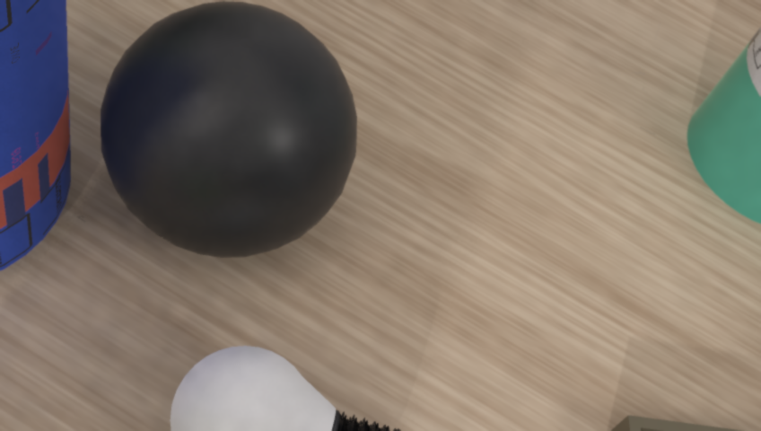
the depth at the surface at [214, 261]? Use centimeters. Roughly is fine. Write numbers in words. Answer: twenty-seven centimetres
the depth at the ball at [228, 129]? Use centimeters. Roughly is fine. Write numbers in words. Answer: twenty-two centimetres
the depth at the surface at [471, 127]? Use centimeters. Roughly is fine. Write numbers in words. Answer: thirty-two centimetres
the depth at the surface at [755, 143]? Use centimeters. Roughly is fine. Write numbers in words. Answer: thirty-one centimetres
